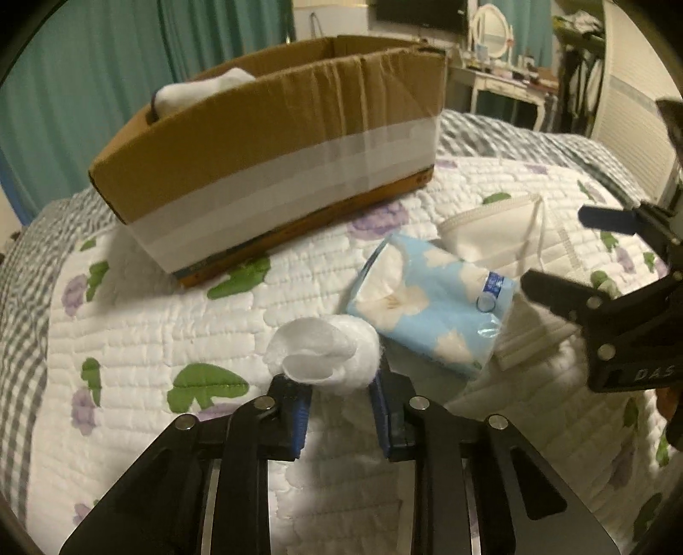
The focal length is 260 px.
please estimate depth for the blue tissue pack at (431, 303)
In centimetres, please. ~11.6cm
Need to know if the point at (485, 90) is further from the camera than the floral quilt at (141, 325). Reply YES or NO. YES
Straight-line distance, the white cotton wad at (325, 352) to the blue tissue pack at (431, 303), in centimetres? ~5.8cm
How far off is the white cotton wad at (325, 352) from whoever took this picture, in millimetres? ~85mm
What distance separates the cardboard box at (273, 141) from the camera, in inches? ~4.3in
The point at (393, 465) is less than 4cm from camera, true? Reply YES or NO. NO
